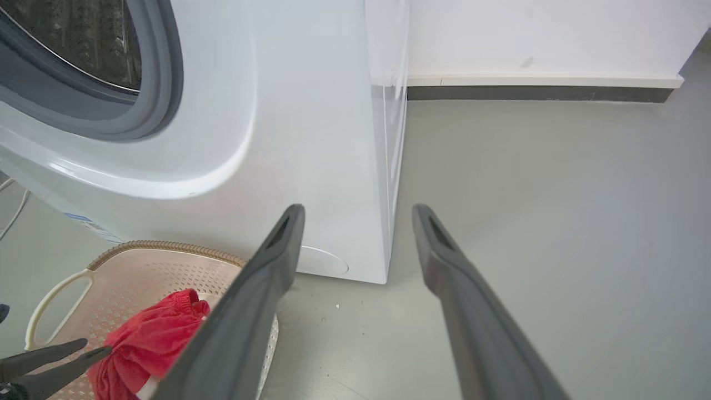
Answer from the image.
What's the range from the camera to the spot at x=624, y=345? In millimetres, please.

about 372 mm

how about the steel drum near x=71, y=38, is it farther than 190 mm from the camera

yes

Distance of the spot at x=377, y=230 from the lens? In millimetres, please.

about 317 mm

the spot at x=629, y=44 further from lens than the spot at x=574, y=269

yes

